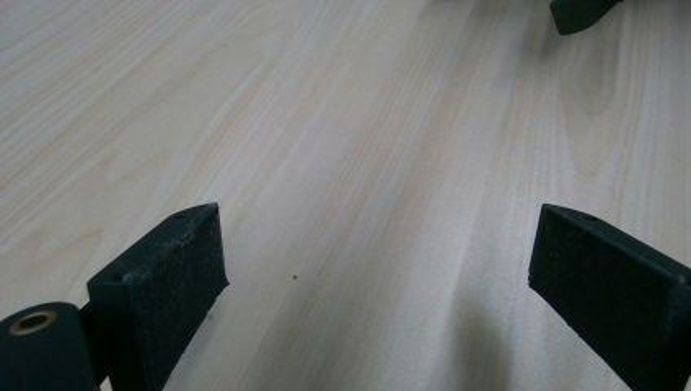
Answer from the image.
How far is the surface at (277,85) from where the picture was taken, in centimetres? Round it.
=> 17cm
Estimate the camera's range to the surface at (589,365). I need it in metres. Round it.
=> 0.11m
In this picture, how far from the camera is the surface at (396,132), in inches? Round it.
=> 6in
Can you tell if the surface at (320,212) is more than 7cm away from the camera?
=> yes
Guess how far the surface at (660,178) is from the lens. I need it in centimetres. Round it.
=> 14cm
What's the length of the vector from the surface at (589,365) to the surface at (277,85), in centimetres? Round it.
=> 17cm
